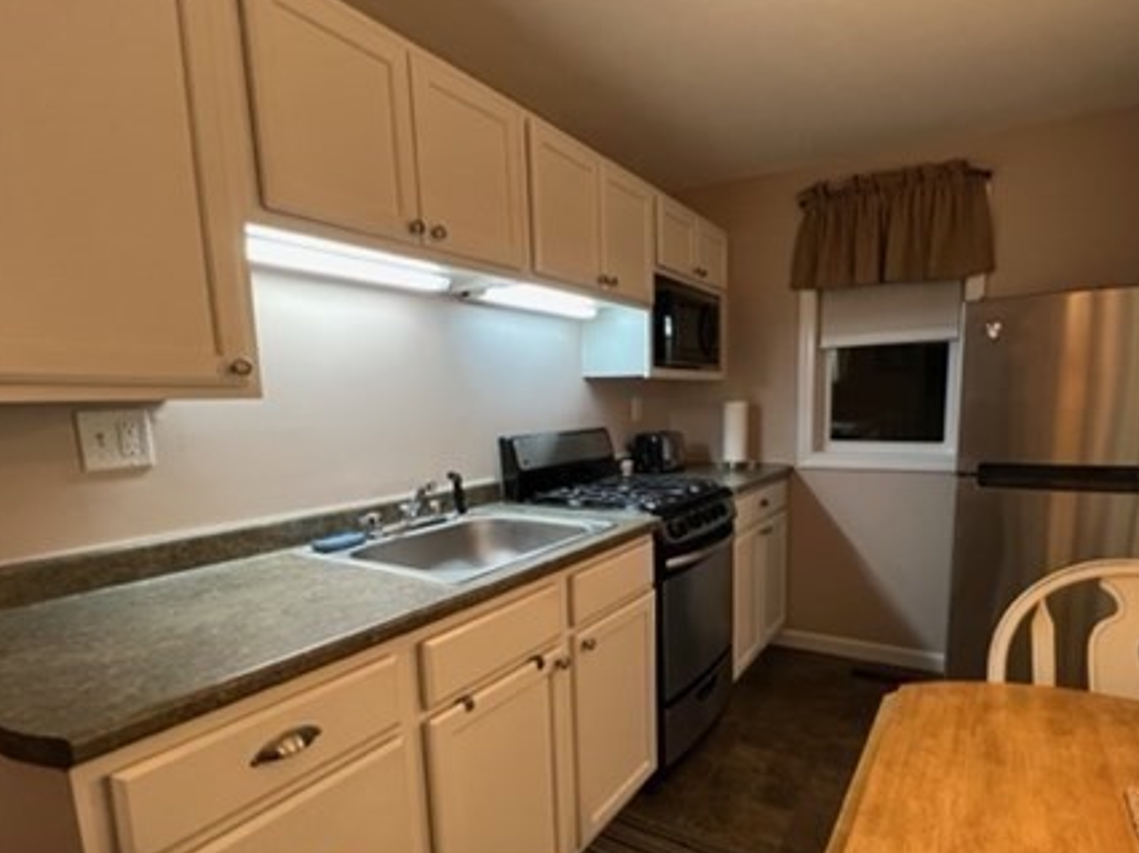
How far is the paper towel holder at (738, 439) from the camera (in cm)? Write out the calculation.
Edge pixels: (735, 399), (736, 470)
Real span: about 34.8 cm
Span in the image = sqrt((736 - 735)^2 + (470 - 399)^2) = 71 px
Focal length: about 660 px
Depth = focal length * real span / span in the image = 660 * 34.8 / 71 = 323.5 cm
